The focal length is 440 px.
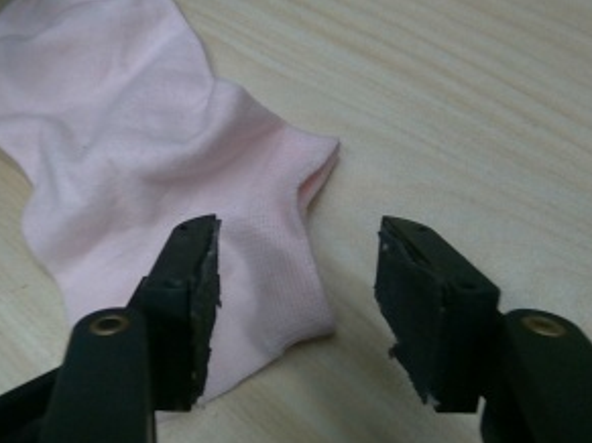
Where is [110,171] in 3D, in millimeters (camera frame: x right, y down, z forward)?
(-52, -14, 121)

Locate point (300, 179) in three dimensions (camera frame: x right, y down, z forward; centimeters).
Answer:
(0.1, -1.2, 13.3)

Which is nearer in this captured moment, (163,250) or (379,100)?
(163,250)

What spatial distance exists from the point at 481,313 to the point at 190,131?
0.091m

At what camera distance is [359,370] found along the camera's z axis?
0.118m

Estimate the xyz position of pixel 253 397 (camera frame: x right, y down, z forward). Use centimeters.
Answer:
(-1.1, 4.7, 11.7)

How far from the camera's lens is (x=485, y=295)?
7.0cm

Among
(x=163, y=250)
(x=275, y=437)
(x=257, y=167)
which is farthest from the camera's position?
(x=257, y=167)

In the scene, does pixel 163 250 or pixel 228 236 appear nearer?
pixel 163 250

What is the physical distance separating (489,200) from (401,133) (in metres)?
0.033

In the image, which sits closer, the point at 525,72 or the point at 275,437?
the point at 275,437

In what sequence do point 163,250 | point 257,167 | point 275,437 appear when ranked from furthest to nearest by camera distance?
1. point 257,167
2. point 275,437
3. point 163,250

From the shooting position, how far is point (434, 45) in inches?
6.00

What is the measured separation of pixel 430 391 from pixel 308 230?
6.4 centimetres

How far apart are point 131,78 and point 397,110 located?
9.1cm

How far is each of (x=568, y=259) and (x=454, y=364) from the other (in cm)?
7.2

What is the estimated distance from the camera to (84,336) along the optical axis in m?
0.063

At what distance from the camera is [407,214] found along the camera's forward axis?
132 mm

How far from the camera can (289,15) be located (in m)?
0.161

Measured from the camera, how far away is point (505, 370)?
0.067m

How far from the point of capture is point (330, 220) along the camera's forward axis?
0.133 meters

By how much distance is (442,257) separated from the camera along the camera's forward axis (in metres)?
0.080

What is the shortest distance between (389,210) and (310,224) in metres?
0.024
